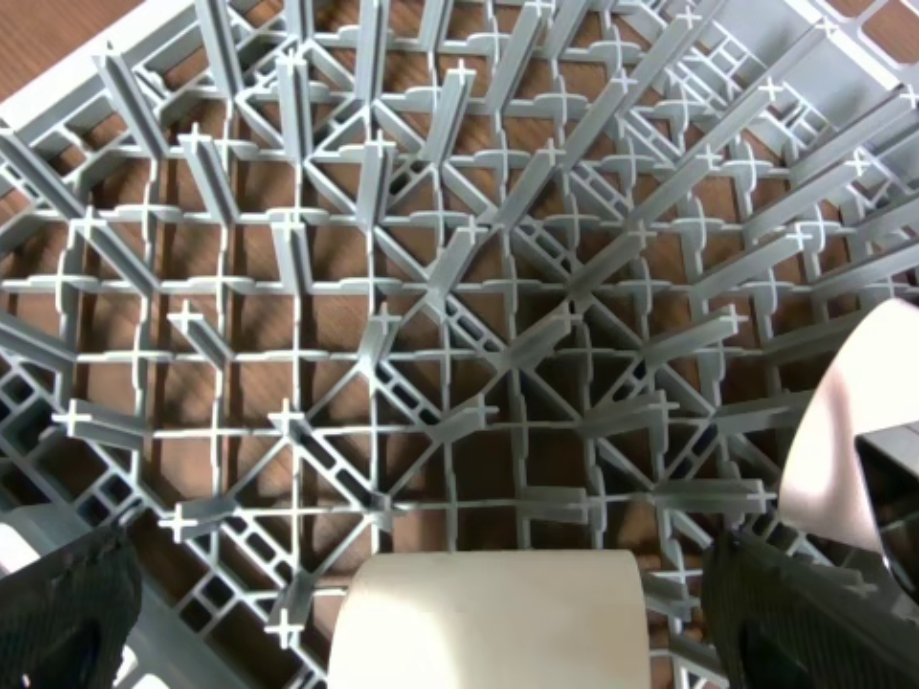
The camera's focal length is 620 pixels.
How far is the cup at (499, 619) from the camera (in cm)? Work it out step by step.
True size: about 8.5 cm
Edges: (337, 619), (644, 619)
Apparent size = 644 - 337 = 307 px
Distance = focal length * true size / apparent size = 620 * 8.5 / 307 = 17.2 cm
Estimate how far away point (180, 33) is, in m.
0.343
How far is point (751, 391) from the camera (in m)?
0.349
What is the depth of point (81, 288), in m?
0.312
